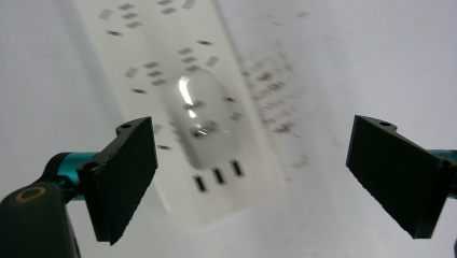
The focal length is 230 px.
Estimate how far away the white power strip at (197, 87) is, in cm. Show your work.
Physical size ≈ 8.5 cm
Opposite edges: (126, 119), (239, 69)
Size in the image = √((239 − 126)² + (119 − 69)²) = 124 px
Depth = focal length × physical size ÷ size in the image = 230 × 8.5 ÷ 124 = 15.8 cm
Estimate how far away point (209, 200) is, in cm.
16.5
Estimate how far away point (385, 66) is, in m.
0.198
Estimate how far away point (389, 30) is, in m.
0.197
